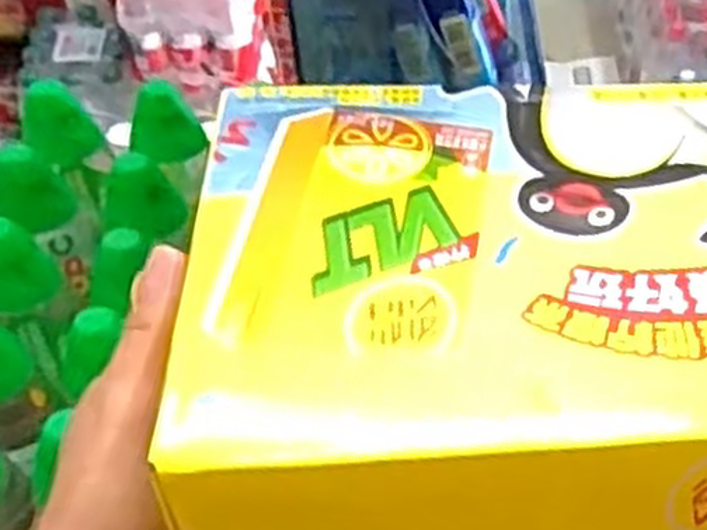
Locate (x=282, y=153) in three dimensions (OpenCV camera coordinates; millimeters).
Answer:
(-22, -38, 381)

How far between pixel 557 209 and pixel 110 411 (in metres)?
0.155

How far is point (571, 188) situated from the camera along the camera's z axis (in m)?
0.355

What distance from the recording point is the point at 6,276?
684 millimetres

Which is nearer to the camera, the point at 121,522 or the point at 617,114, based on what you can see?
the point at 121,522

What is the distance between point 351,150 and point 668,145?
4.54 inches

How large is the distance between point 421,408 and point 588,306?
0.211ft

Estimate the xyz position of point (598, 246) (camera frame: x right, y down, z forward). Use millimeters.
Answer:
(81, -7, 332)

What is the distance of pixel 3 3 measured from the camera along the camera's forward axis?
1.980m

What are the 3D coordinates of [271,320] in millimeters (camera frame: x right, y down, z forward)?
(-22, 17, 320)

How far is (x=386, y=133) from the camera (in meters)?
0.387

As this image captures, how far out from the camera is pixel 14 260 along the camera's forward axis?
0.685 m

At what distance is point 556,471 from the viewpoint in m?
0.278

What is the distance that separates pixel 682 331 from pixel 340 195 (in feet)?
0.417

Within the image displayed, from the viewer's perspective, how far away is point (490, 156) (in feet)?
1.224

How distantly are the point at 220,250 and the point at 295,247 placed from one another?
23 millimetres

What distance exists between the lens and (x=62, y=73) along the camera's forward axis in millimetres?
1784

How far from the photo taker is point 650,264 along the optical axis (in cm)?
32.3

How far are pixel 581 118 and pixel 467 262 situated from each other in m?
0.091
